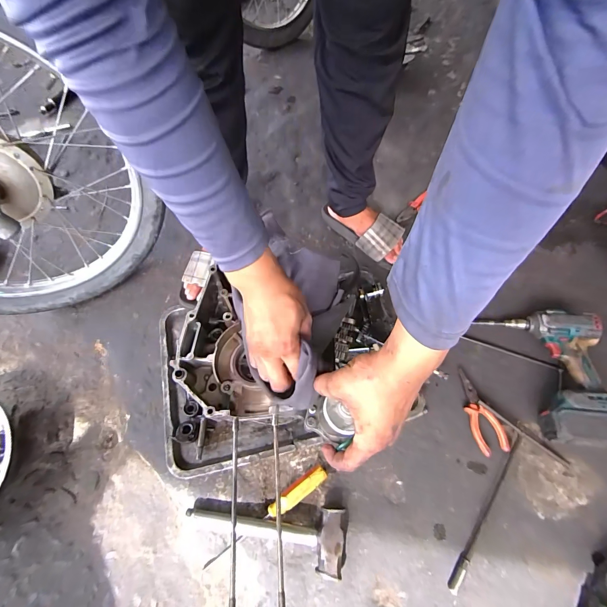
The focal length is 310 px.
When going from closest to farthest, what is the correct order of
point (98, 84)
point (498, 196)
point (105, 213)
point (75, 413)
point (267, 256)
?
point (498, 196)
point (98, 84)
point (267, 256)
point (75, 413)
point (105, 213)

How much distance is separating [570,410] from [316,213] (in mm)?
686

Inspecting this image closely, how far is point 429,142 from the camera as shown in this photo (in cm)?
97.9

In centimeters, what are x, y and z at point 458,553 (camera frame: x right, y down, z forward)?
(25.5, 41.1, 51.0)

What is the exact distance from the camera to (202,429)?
0.576 m

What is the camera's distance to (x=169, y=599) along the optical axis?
504mm

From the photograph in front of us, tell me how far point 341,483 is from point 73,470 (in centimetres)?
49.7

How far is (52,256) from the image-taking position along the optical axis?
772 millimetres

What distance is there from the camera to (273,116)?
39.89 inches

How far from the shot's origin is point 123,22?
19.8 centimetres

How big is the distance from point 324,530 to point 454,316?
0.450 metres

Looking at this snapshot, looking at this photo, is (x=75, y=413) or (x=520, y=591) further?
(x=75, y=413)

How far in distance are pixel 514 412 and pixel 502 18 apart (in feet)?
2.262

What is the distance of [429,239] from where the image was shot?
229 millimetres

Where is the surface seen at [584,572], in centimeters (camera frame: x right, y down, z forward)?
(45.3, 43.3, 50.0)

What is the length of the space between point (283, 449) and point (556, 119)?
577 mm

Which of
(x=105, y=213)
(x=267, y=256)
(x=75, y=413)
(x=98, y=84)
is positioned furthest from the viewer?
(x=105, y=213)

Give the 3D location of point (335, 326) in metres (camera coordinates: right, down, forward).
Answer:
(0.043, 0.031, 0.420)

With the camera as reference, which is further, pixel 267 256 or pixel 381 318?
pixel 381 318

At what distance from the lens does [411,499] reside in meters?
0.555

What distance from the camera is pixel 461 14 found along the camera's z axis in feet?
4.277

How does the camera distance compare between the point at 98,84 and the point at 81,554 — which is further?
the point at 81,554
